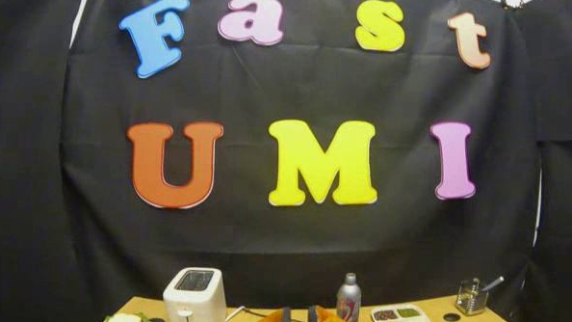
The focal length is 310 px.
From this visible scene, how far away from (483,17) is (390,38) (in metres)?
0.507

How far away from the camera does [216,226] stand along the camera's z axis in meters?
0.901

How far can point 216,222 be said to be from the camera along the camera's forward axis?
2.957 ft

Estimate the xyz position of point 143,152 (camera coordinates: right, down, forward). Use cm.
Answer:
(-43.8, -3.3, 88.1)

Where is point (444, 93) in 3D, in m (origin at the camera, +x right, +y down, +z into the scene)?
(0.561, -0.284, 0.976)

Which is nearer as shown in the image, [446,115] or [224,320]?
[224,320]

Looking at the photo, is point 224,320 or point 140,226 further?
point 140,226

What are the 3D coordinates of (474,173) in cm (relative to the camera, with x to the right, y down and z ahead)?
(67.2, 4.2, 95.8)

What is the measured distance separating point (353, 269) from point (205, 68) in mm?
877

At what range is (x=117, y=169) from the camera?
0.872 metres

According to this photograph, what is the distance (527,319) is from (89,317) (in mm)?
1648

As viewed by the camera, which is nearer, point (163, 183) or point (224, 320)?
point (224, 320)

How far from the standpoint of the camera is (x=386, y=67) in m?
0.986

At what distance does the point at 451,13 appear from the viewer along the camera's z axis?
990 millimetres

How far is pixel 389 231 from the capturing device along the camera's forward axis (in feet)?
3.118

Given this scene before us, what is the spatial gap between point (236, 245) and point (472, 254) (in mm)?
829

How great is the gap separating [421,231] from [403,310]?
0.355 metres

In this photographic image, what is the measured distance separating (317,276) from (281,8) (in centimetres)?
103.3

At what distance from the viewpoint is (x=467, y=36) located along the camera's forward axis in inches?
38.72

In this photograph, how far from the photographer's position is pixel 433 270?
956mm

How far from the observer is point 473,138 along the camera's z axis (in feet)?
3.118
